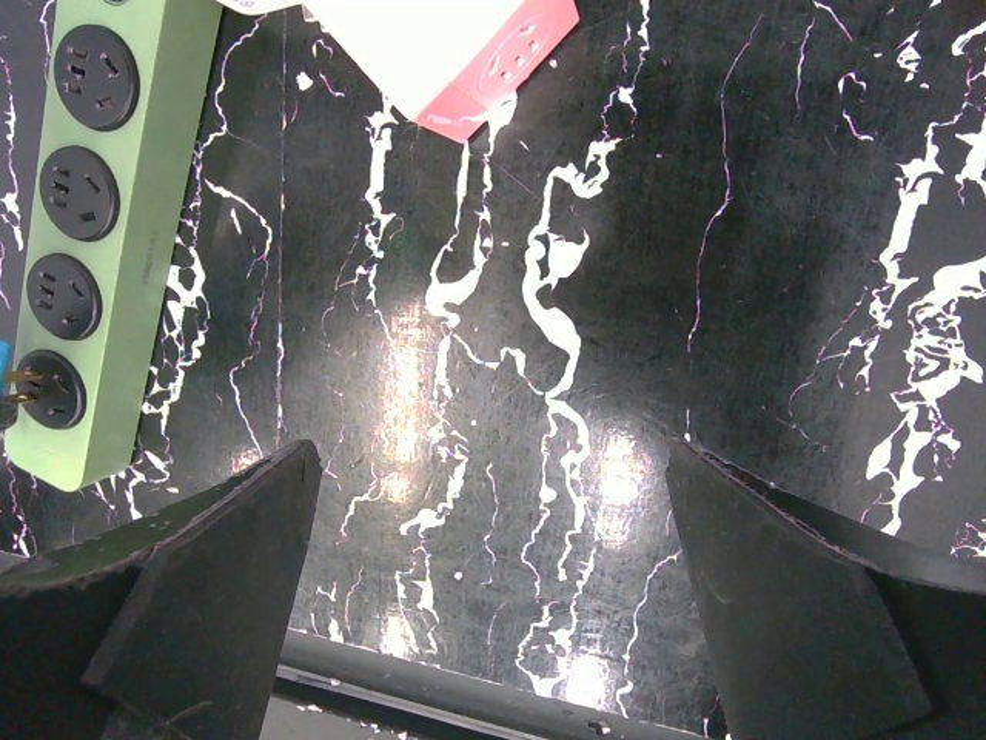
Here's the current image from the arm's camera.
Question: Would sliding the pink adapter at pixel [447, 60] rightward in the image start closing the horizontal gap to the green power strip at pixel [170, 34]? Answer in JSON.
Answer: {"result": "no"}

Question: With a horizontal ruler's zero at the left edge of the photo, which has the larger reading, the green power strip at pixel [170, 34] or the pink block at pixel [539, 26]? Answer in JSON.
Answer: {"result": "the pink block"}

